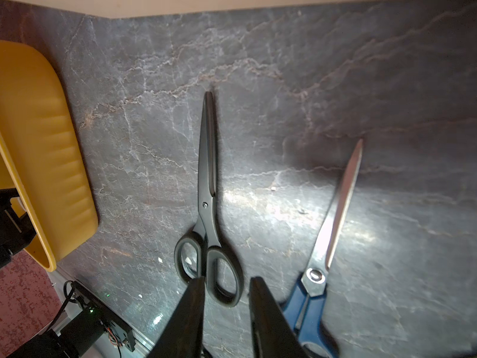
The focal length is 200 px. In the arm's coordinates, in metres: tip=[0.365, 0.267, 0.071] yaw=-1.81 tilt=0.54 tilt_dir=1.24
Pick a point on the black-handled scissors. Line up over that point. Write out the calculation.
Black-handled scissors: at (202, 237)
Where the gripper would land: (267, 223)
Offset right in the picture: about -0.053 m
Offset up in the picture: about -0.030 m
Picture right, in the arm's axes = (cos(yaw), sin(yaw)) = (cos(-1.81), sin(-1.81)) = (-0.237, -0.972)
Picture up, in the arm's axes = (-sin(yaw), cos(yaw)) = (0.972, -0.237)
Move = offset right * picture right + offset up * picture up = -0.053 * (-0.237, -0.972) + (-0.030) * (0.972, -0.237) = (-0.017, 0.059) m
Goal = tip + move = (0.365, 0.267) + (-0.017, 0.059) = (0.348, 0.326) m
Length of the move = sqrt((-0.017)^2 + 0.059^2) = 0.061 m
Lined up already (within 0.02 m)? 0.061 >= 0.02, so no
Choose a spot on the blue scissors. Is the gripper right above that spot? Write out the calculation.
Blue scissors: at (309, 292)
Where the gripper would land: (267, 223)
Offset right in the picture: about 0.035 m
Offset up in the picture: about -0.038 m
Picture right, in the arm's axes = (cos(yaw), sin(yaw)) = (cos(-1.81), sin(-1.81)) = (-0.237, -0.972)
Picture up, in the arm's axes = (-sin(yaw), cos(yaw)) = (0.972, -0.237)
Move = offset right * picture right + offset up * picture up = 0.035 * (-0.237, -0.972) + (-0.038) * (0.972, -0.237) = (-0.045, -0.025) m
Goal = tip + move = (0.365, 0.267) + (-0.045, -0.025) = (0.320, 0.242) m
Length of the move = sqrt((-0.045)^2 + (-0.025)^2) = 0.051 m
Lined up (within 0.02 m)? 0.051 >= 0.02, so no
